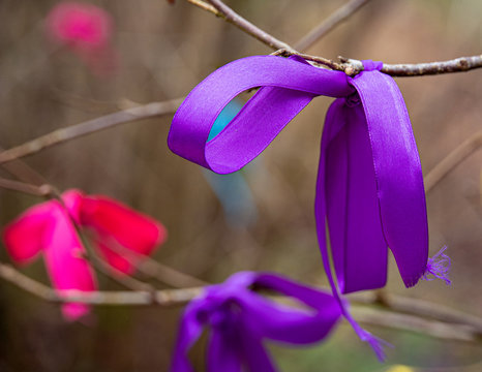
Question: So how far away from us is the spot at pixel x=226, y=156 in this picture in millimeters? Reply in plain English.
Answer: The spot at pixel x=226, y=156 sits about 366 mm away.

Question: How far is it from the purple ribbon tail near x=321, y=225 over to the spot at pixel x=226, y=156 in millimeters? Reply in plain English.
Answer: My estimate is 66 mm.

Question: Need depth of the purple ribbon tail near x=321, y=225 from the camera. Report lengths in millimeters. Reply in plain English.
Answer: The depth is 402 mm.

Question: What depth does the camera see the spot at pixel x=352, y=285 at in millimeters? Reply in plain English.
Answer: 436 mm, roughly.

